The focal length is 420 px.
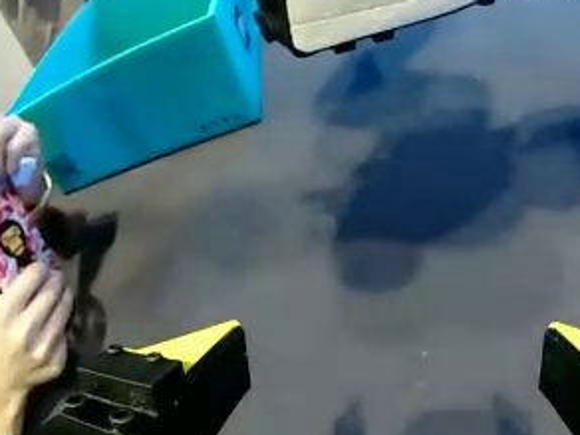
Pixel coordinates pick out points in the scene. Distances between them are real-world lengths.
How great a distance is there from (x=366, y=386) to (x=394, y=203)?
153 millimetres

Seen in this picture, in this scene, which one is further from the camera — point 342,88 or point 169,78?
point 342,88

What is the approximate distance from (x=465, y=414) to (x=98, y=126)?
1.481ft

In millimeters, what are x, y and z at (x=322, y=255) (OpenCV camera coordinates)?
(26, 30, 337)

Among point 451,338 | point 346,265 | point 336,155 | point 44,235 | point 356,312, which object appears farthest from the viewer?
point 44,235

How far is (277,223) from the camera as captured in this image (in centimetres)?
37.2

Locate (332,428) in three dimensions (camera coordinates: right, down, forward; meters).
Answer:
(0.021, 0.140, 0.255)

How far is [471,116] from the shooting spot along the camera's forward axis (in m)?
0.369

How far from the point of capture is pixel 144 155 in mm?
486

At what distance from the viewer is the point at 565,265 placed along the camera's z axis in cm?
25.6

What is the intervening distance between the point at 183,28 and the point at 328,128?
0.589ft

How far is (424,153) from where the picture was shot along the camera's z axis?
0.363 m

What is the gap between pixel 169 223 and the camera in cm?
41.9

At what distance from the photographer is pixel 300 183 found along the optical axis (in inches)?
15.39

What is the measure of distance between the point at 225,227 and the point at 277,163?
0.083 m

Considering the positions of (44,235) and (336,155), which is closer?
(336,155)

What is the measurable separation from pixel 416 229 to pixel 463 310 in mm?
79

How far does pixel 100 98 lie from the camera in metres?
0.414

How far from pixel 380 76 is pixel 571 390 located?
1.388ft

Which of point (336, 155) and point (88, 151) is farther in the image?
point (88, 151)

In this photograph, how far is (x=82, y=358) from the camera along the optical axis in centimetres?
35.9

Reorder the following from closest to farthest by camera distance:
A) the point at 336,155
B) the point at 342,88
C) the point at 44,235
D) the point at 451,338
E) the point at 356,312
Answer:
the point at 451,338
the point at 356,312
the point at 336,155
the point at 342,88
the point at 44,235

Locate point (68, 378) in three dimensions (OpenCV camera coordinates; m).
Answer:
(-0.225, 0.158, 0.351)
